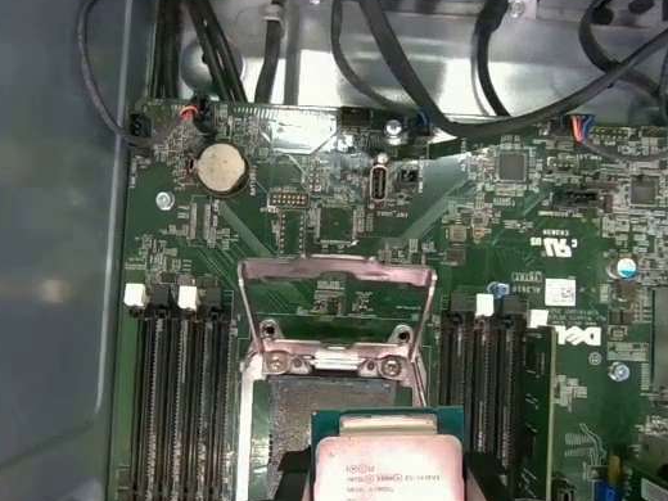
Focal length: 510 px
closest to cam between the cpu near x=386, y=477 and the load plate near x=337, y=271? the cpu
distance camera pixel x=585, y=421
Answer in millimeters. 206 millimeters
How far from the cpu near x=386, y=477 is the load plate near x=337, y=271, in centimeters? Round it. 9 centimeters
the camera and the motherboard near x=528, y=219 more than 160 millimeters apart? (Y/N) Y
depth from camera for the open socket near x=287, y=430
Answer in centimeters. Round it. 21 centimeters
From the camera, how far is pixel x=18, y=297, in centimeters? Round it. 16 centimeters
